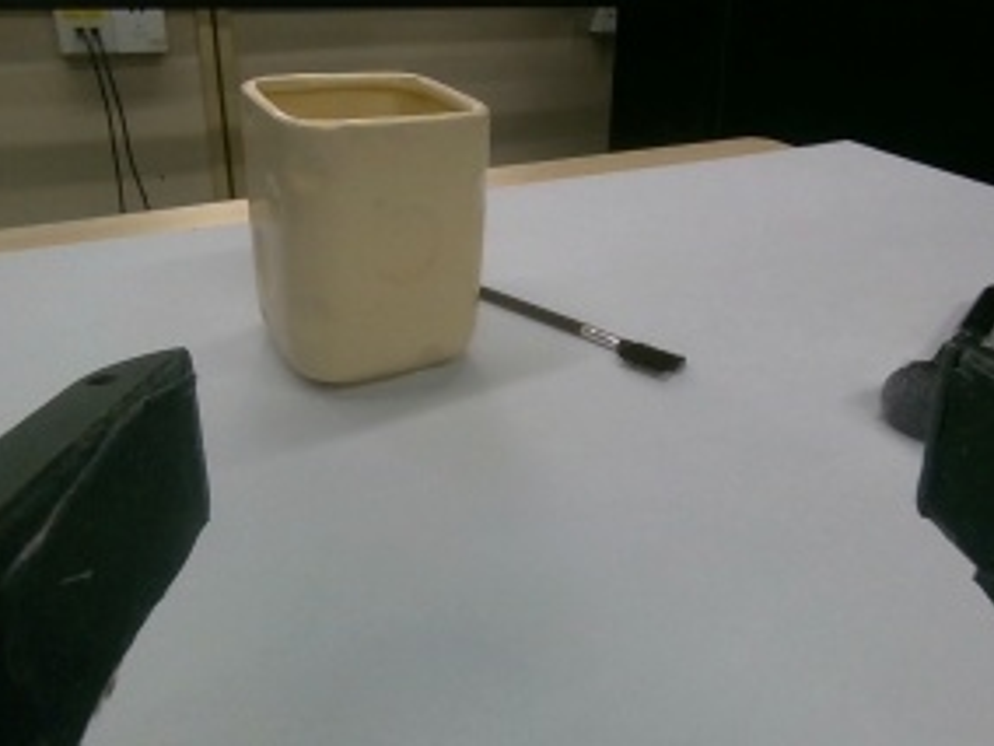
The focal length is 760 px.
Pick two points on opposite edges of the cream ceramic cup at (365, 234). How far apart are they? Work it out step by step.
Real size ≈ 13.3 cm
Opposite edges: (365, 75), (365, 380)
Size in the image = 380 - 75 = 305 px
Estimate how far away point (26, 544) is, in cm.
6.0
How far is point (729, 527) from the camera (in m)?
0.252
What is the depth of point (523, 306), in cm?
38.0
